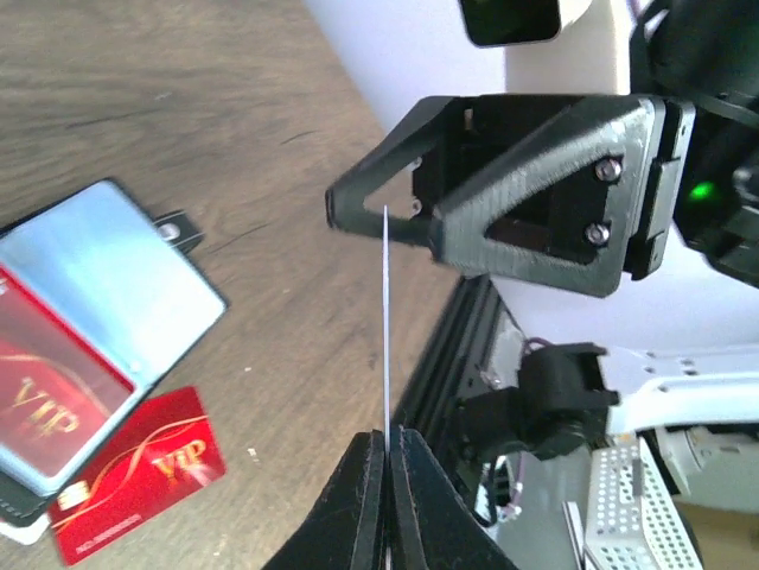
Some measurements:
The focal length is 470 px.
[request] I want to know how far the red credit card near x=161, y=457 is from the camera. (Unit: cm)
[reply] 23.6 centimetres
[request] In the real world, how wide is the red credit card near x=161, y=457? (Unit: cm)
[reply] 4.2 centimetres
